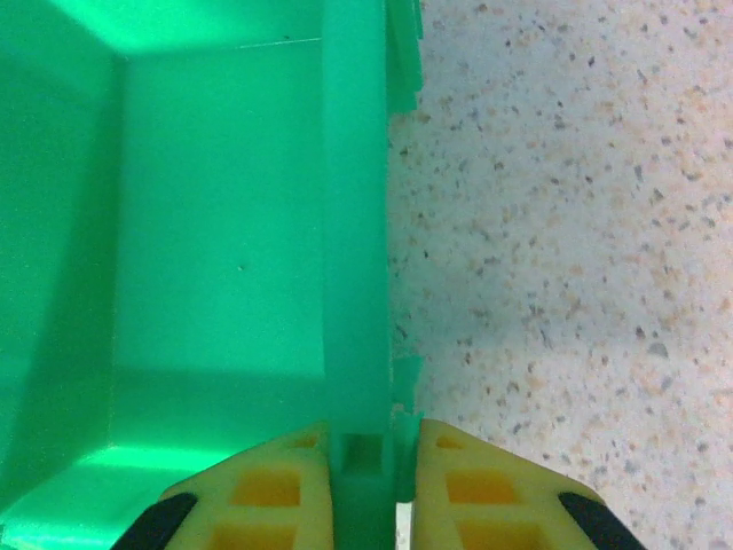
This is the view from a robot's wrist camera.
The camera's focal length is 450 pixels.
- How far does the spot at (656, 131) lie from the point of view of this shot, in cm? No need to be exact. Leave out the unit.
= 13
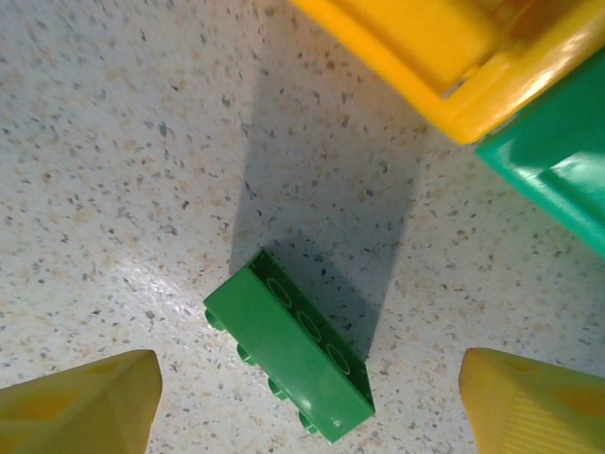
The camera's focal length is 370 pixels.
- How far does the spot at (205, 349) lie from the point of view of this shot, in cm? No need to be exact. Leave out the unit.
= 15
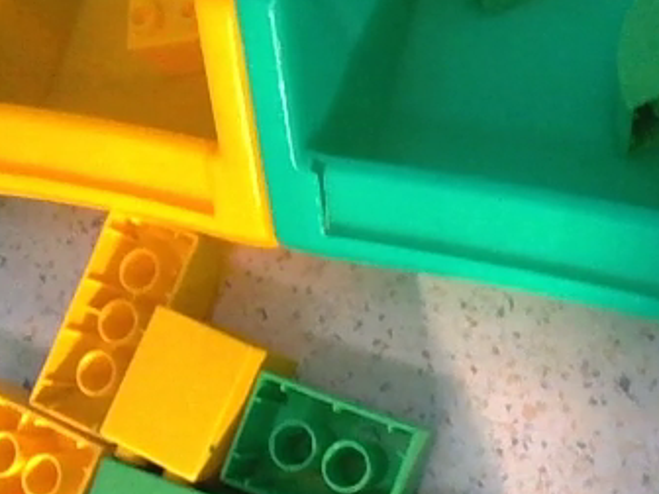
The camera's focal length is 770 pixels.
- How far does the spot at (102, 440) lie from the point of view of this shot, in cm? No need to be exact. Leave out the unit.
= 23
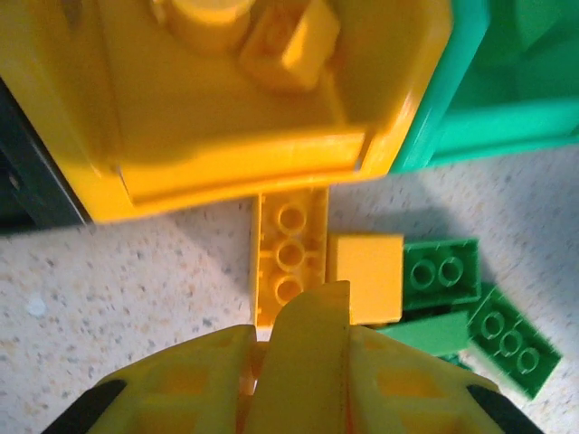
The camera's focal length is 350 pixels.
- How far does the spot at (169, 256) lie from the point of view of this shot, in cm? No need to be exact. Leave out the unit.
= 16
